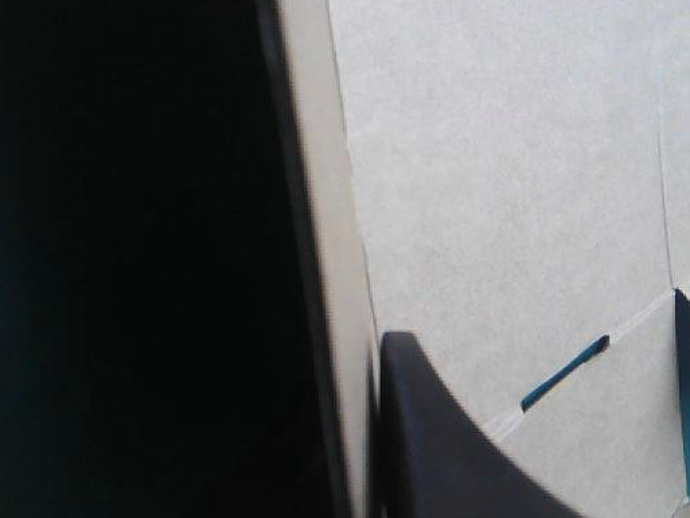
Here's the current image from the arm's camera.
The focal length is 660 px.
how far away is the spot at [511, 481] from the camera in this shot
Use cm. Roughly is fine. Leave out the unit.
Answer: 7
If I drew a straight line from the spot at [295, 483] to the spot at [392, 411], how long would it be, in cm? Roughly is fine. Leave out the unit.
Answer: 2
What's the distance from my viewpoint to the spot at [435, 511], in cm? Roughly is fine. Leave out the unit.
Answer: 7
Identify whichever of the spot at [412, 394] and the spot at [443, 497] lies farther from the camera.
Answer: spot at [412, 394]
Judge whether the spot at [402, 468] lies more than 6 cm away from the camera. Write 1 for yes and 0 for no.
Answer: 1
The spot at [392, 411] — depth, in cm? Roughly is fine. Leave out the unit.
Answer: 9
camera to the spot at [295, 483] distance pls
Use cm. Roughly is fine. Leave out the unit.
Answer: 7
